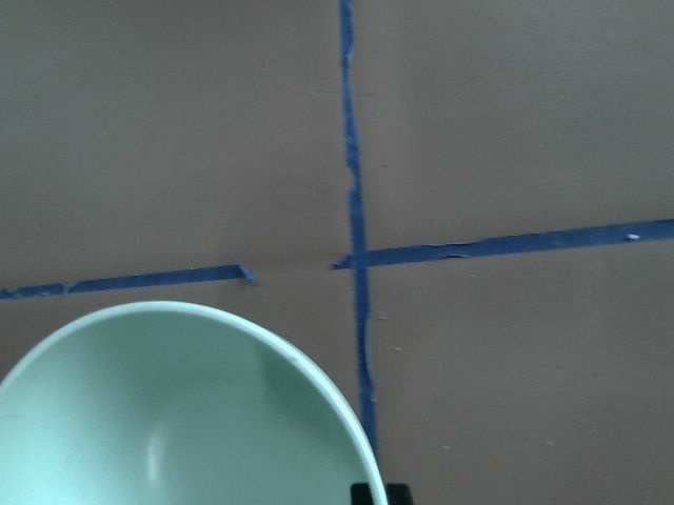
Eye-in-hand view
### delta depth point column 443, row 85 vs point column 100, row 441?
Approximately 0.112 metres

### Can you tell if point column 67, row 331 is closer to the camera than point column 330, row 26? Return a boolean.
True

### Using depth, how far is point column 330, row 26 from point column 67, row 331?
Approximately 0.261 metres

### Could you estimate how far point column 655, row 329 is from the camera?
Approximately 0.239 metres

